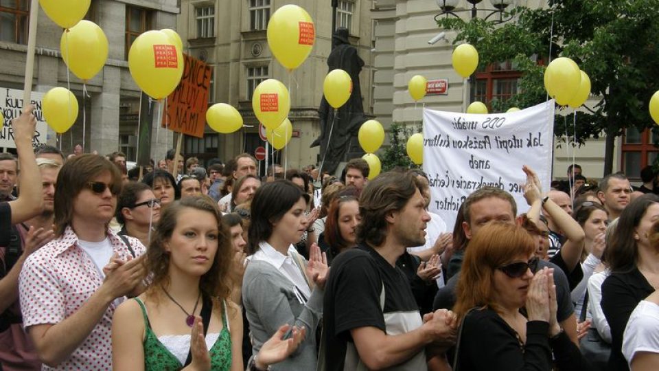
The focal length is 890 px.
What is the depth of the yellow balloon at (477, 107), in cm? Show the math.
Edges: (466, 110), (488, 110)
Actual size ≈ 37.0 cm
Apparent size = 488 - 466 = 22 px
Depth = focal length × actual size / apparent size = 890 × 37.0 / 22 = 1496.8 cm
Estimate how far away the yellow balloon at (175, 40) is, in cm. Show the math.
Edges: (161, 29), (182, 51)
Actual size ≈ 36.5 cm
Apparent size = √((182 - 161)² + (51 - 29)²) = 30 px
Depth = focal length × actual size / apparent size = 890 × 36.5 / 30 = 1082.8 cm
